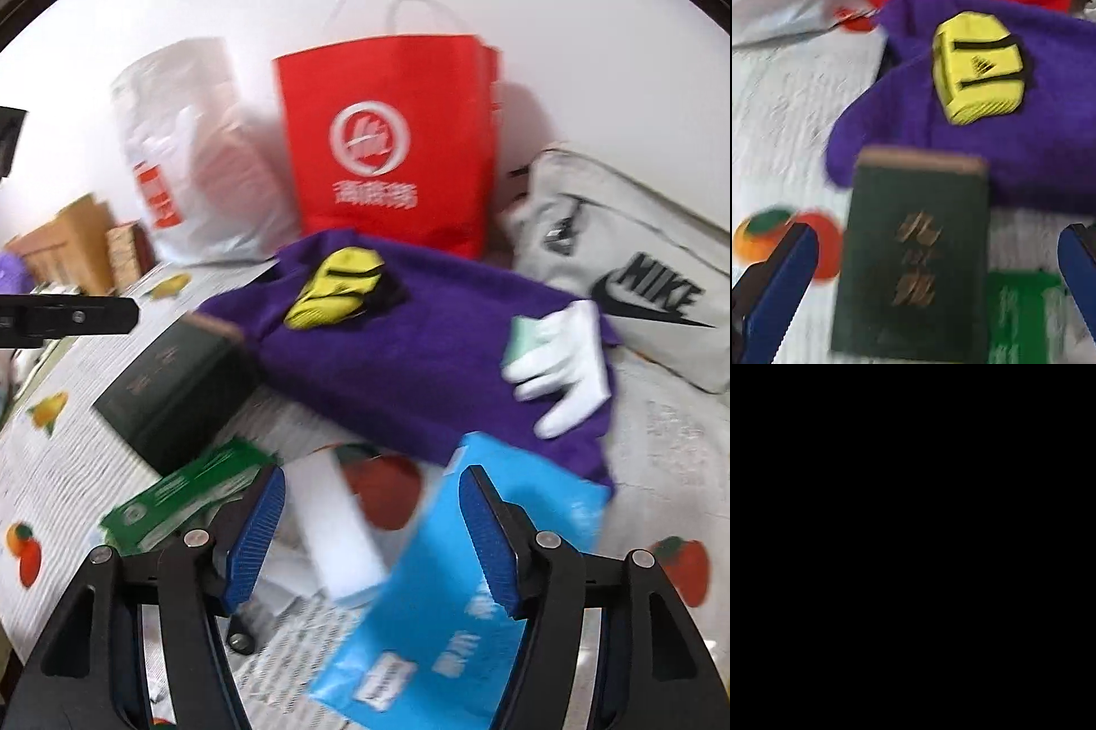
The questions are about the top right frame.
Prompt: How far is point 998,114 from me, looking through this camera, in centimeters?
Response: 29.5

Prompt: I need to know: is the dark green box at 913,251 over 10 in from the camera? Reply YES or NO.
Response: NO

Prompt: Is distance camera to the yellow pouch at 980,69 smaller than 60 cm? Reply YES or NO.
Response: YES

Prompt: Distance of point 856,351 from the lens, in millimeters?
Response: 158

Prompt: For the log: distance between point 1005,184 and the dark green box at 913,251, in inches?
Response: 3.5

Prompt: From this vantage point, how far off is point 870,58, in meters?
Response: 0.324

